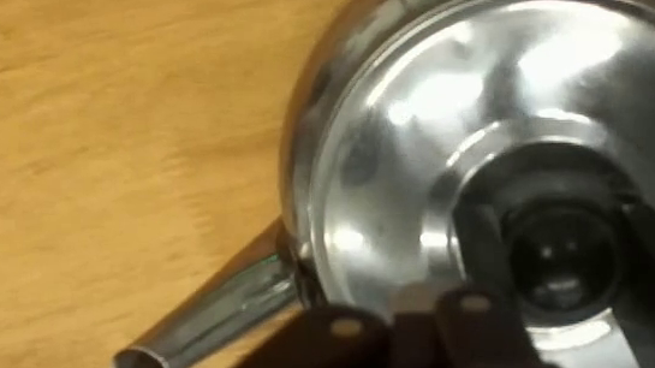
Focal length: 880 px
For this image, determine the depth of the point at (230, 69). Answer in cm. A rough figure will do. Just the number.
25
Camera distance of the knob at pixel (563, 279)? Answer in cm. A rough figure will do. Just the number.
15
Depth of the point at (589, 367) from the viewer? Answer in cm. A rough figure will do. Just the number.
17
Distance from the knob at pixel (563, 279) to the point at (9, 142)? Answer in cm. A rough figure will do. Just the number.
18
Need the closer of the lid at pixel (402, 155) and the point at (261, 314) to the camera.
lid at pixel (402, 155)
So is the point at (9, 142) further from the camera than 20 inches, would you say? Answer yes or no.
no
